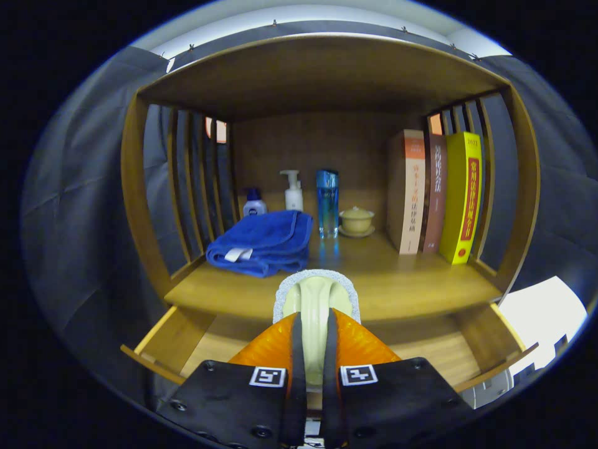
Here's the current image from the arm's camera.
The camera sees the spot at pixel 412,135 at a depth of 297 mm.
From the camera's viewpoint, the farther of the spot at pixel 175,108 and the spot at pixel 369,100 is the spot at pixel 369,100.
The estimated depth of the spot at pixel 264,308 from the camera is 248 mm.
